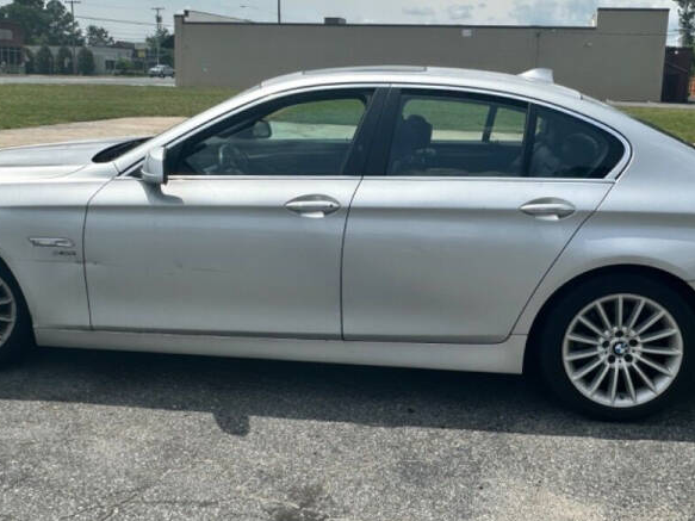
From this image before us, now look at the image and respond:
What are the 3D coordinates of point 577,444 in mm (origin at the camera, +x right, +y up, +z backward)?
(1012, -801, -3414)

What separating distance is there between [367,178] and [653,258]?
1323 millimetres

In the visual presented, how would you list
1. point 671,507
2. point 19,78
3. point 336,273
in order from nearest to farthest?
point 671,507 < point 336,273 < point 19,78

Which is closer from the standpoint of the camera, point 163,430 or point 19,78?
point 163,430

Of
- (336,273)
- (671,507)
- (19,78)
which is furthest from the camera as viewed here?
(19,78)

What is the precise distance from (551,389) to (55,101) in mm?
26115

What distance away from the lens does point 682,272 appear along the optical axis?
133 inches

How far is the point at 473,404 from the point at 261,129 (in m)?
1.75

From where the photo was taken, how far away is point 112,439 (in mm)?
3384

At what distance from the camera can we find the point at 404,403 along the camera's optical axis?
3.78 metres

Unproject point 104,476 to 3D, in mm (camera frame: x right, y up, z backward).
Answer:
(-958, -845, -3092)

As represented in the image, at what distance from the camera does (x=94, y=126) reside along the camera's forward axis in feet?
55.1

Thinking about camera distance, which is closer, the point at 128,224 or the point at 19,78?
the point at 128,224

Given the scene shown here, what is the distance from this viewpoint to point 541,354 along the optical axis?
3559 millimetres

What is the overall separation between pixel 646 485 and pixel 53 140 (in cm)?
1287

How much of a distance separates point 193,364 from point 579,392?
2019 millimetres

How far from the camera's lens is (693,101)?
166ft

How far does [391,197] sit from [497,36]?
151 feet

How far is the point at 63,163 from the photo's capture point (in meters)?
4.02

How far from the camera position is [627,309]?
3.46 m

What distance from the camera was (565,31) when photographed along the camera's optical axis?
4627 centimetres

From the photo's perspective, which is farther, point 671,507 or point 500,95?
point 500,95

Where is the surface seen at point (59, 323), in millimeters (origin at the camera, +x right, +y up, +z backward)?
(-1410, -304, -3775)
